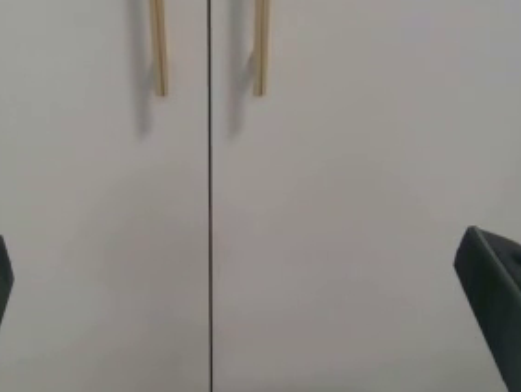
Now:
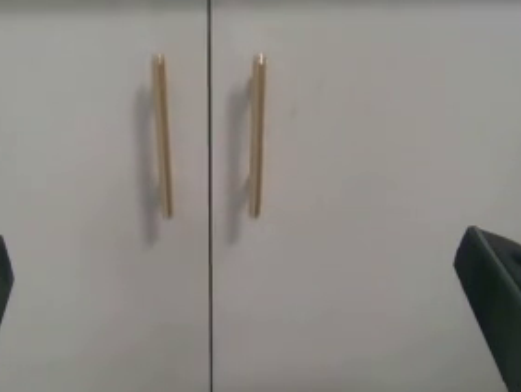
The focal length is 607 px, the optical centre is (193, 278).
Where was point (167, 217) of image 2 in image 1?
[161, 97]
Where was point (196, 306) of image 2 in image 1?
[194, 212]
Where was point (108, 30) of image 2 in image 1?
out of view
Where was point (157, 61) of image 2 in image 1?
out of view
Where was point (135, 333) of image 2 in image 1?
[127, 246]
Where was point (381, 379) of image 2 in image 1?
[396, 302]
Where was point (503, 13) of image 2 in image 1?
out of view
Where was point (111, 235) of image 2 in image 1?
[100, 125]
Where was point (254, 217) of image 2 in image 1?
[258, 96]
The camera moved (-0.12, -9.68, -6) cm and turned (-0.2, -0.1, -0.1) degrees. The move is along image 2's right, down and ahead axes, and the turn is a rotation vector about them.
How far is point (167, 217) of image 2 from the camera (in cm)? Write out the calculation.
Match in image 1: (161, 97)
Lens distortion: small
Without the rotation = (161, 97) rotated by (0.2, 0.1, 0.1) degrees = (162, 95)
Disparity in y = 95 − 217 = -122 px
Pixels from centre = 95 − 278 = -183 px
Depth = (focal length × move down − pixels from centre × move ahead) ÷ disparity = (607 × (-9.68) − (-183) × (-6)) ÷ (-122) = (-5875.76 − 1098) ÷ (-122) = -6973.76 ÷ (-122) = 57.2 cm
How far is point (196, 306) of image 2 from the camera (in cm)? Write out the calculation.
Match in image 1: (194, 212)
Lens distortion: small
Without the rotation = (194, 212) rotated by (0.2, 0.1, 0.1) degrees = (195, 210)
Disparity in y = 210 − 306 = -96 px
Pixels from centre = 210 − 278 = -68 px
Depth = (focal length × move down − pixels from centre × move ahead) ÷ disparity = (607 × (-9.68) − (-68) × (-6)) ÷ (-96) = (-5875.76 − 408) ÷ (-96) = -6283.76 ÷ (-96) = 65.5 cm
